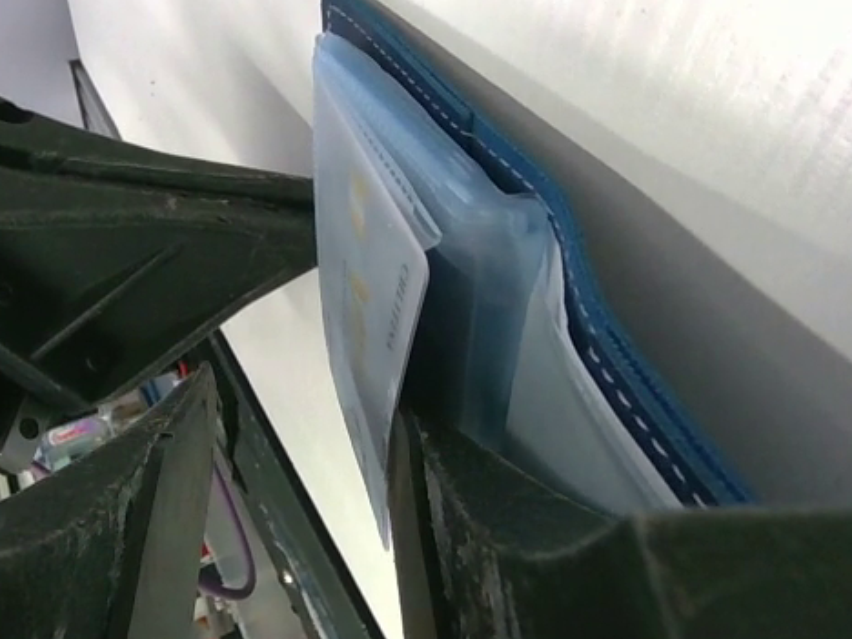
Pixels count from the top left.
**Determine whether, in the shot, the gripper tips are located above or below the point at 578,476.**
above

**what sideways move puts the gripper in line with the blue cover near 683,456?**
4.5 centimeters to the right

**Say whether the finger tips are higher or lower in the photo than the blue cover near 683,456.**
higher

